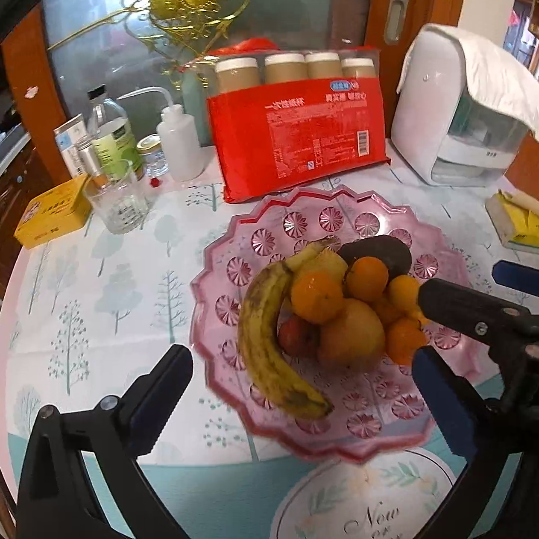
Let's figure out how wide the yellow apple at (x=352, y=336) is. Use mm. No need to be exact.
Approximately 55 mm

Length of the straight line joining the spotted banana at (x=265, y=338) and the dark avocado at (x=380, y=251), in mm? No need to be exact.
Approximately 139 mm

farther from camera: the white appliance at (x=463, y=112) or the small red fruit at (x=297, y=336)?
The white appliance

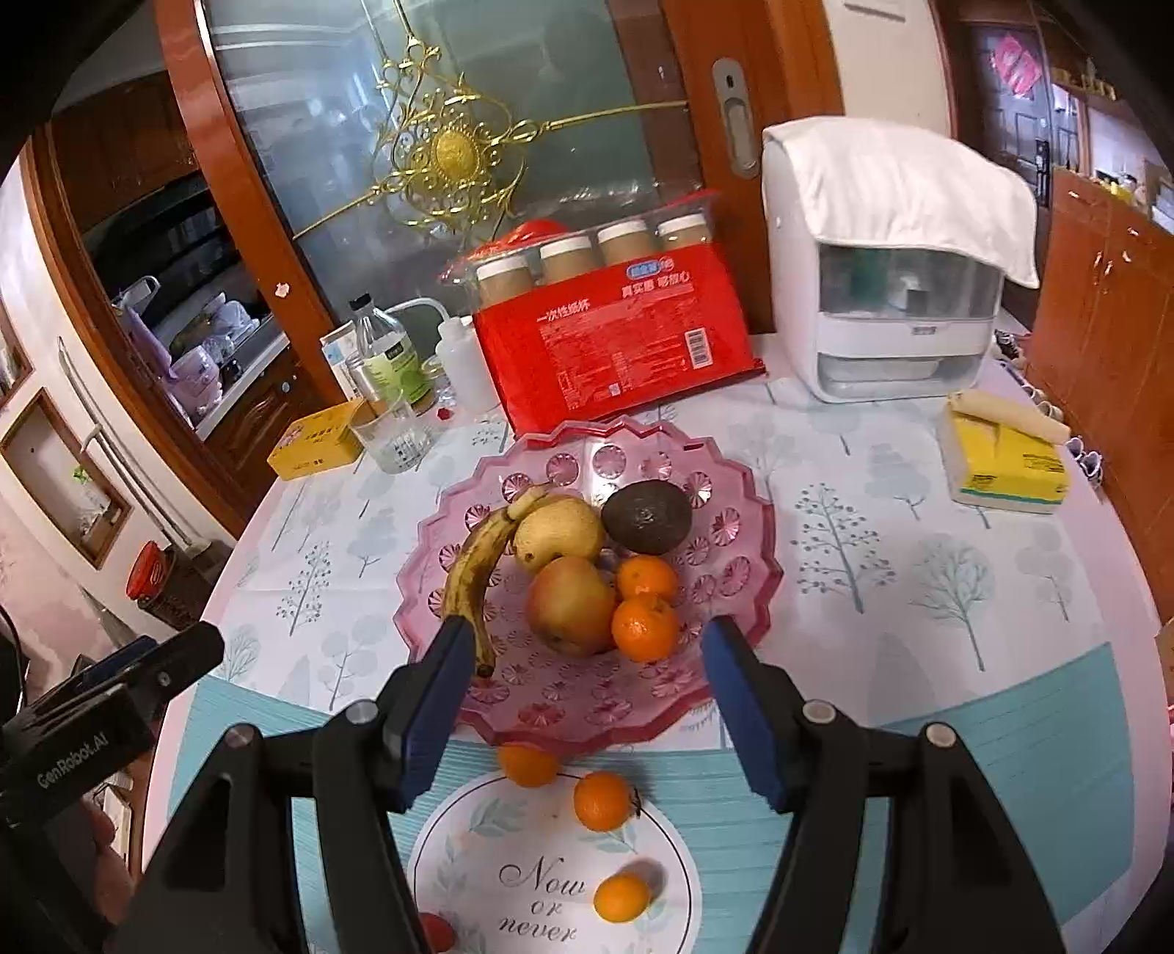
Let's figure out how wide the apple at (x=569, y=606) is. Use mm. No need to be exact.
Approximately 59 mm

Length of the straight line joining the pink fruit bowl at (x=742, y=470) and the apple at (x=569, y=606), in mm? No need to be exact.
Approximately 155 mm

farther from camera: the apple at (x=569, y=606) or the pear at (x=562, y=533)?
The pear

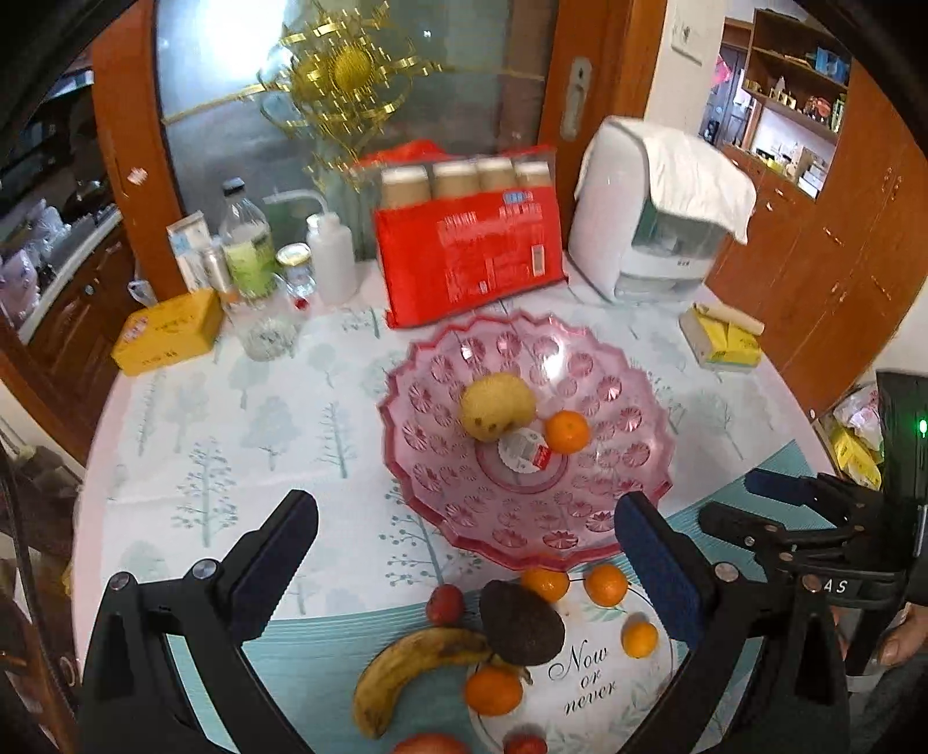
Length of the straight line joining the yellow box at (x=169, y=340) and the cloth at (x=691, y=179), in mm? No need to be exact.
Approximately 757 mm

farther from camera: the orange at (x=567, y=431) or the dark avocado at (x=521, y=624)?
The orange

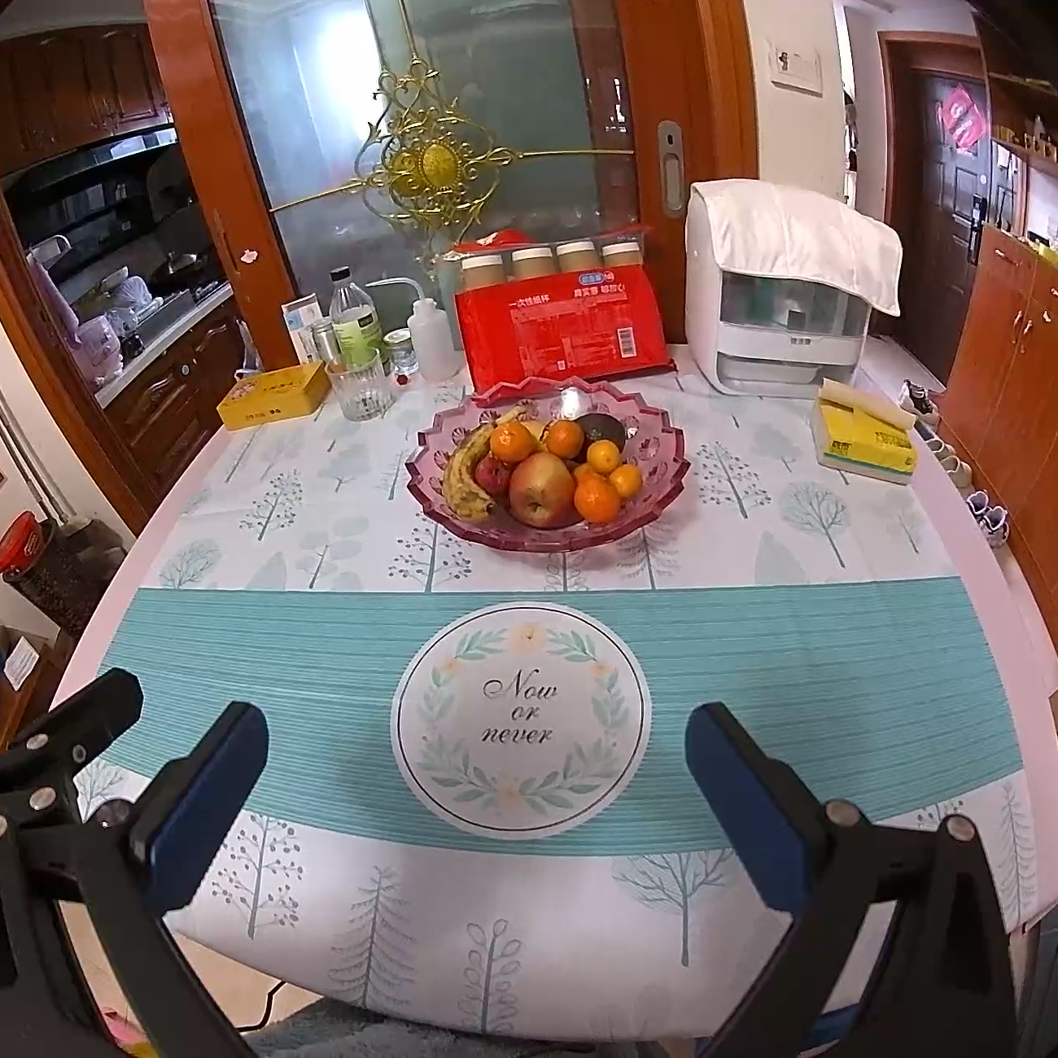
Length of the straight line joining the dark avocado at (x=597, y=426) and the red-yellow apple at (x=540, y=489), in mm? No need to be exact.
Approximately 106 mm

